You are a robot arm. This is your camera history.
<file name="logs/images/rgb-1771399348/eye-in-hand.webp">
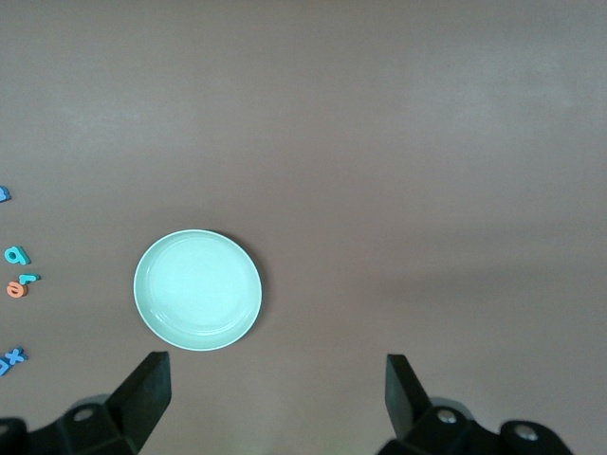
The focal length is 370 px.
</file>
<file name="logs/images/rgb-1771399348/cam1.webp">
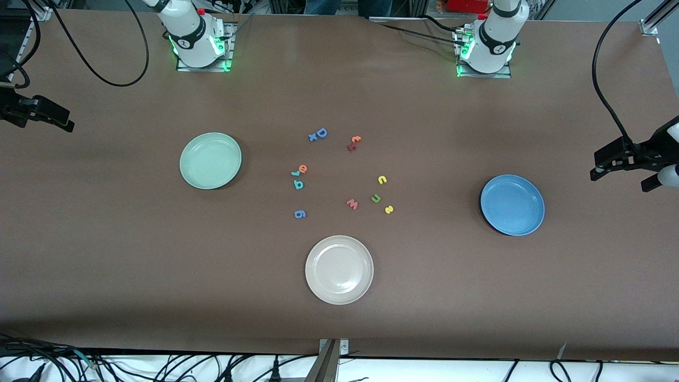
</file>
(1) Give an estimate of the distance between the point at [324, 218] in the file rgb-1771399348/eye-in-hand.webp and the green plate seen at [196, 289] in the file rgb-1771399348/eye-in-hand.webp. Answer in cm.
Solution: around 23.4 centimetres
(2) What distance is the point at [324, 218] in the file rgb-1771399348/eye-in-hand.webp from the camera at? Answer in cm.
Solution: around 57.7 centimetres
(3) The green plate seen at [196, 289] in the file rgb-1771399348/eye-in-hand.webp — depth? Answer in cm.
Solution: around 58.7 centimetres
